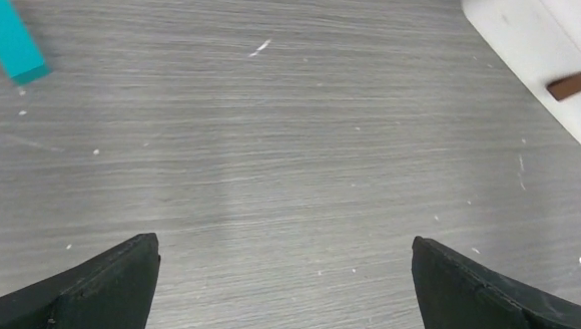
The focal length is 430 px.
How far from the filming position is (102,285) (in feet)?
0.338

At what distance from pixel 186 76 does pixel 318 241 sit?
17.9cm

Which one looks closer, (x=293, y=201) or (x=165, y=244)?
(x=165, y=244)

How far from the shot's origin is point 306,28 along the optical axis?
0.396m

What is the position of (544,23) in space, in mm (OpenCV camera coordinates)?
(238, -131, 411)

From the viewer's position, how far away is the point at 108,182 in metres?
0.328

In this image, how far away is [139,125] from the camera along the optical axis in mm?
339

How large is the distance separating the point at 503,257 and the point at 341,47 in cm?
28.0

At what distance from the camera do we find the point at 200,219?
34.9cm

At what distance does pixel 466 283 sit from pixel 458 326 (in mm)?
13

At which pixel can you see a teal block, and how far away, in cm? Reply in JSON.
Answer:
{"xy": [9, 40], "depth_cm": 29.1}

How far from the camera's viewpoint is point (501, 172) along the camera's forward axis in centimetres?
46.4

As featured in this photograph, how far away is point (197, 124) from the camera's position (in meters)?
0.355

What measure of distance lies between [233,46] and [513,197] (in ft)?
1.095

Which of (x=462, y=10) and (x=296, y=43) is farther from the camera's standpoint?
(x=462, y=10)

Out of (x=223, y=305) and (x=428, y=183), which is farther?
(x=428, y=183)

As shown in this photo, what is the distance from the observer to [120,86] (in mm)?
337

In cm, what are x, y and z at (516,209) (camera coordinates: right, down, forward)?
(24.7, 4.9, 46.7)
